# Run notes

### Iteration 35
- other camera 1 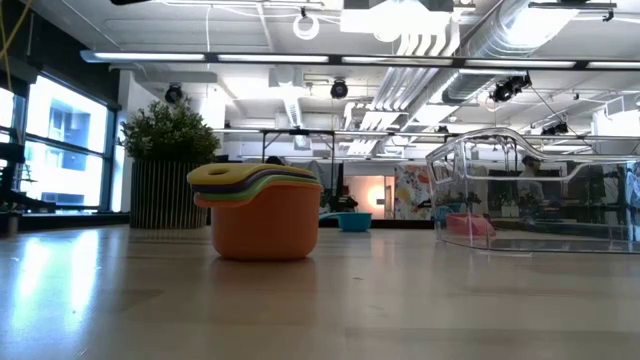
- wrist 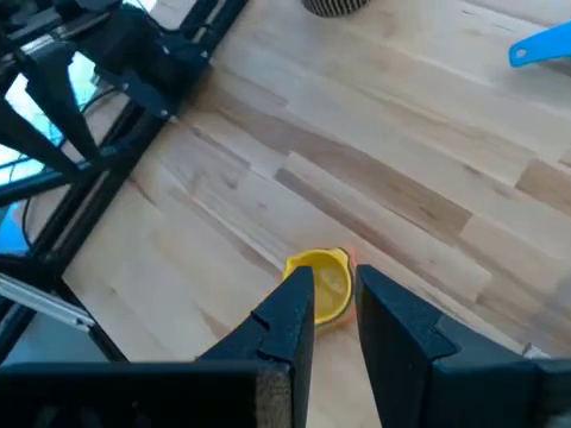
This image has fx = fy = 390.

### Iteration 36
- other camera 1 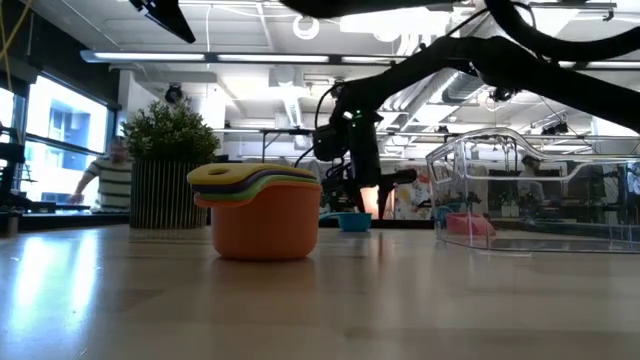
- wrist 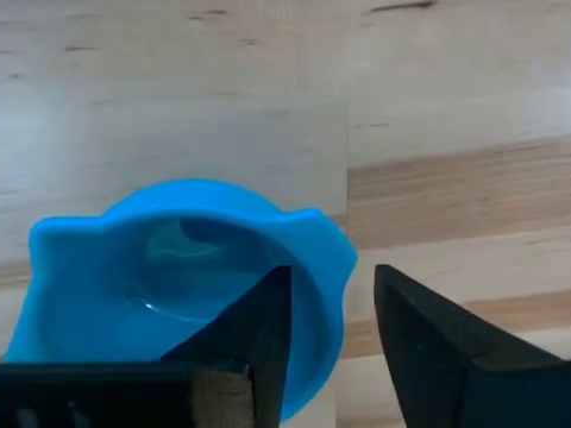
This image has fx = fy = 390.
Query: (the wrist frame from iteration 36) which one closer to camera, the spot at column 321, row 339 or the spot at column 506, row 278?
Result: Closer: the spot at column 321, row 339
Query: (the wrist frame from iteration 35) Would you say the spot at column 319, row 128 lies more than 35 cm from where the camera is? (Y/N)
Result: Y
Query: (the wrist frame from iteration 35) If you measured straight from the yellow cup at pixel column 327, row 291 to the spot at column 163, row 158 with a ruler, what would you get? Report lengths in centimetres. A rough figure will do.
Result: I'd say 35 cm.
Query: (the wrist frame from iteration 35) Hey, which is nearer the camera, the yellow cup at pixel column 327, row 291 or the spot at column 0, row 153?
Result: That would be the yellow cup at pixel column 327, row 291.
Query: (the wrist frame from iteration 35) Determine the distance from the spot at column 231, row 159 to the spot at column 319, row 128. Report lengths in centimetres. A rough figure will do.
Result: My estimate is 13 cm.
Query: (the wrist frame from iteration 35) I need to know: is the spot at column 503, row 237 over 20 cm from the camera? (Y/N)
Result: Y
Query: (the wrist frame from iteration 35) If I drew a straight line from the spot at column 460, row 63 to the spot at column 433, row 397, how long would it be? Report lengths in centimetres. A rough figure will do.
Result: I get 48 cm.
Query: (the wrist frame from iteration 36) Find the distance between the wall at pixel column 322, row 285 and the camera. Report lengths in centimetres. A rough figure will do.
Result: The wall at pixel column 322, row 285 sits about 8 cm away.
